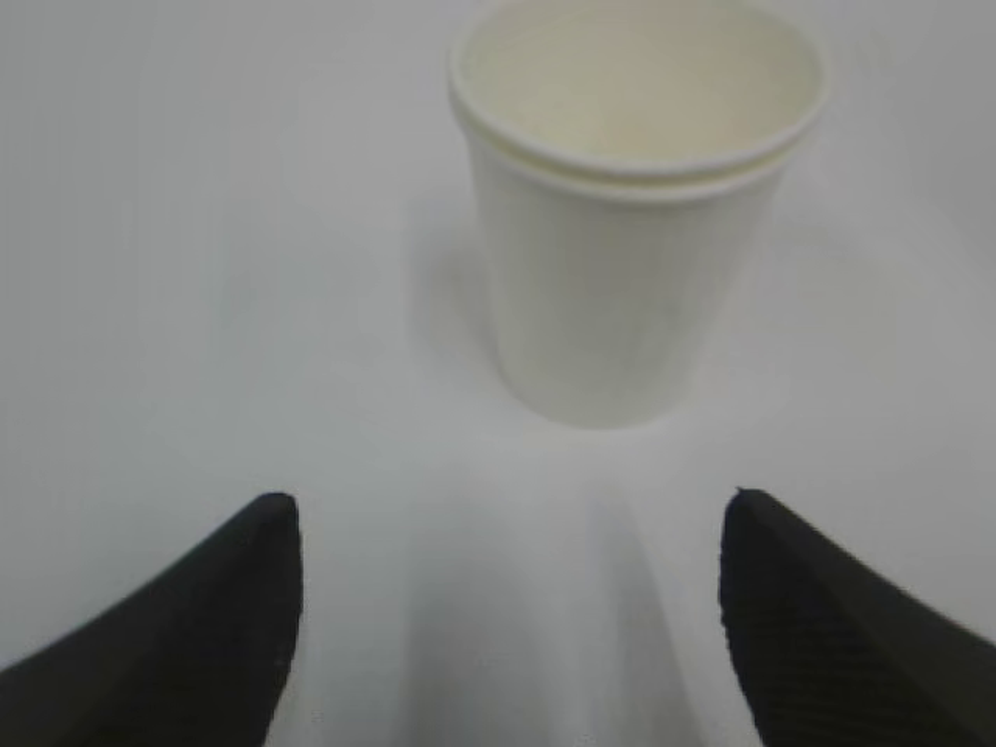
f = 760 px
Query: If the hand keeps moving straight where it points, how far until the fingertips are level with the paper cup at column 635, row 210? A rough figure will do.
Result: 27 millimetres
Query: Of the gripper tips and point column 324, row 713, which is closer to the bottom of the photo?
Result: point column 324, row 713
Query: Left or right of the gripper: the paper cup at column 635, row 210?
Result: right
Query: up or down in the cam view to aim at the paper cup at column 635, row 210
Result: up
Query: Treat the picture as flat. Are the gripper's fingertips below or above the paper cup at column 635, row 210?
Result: below
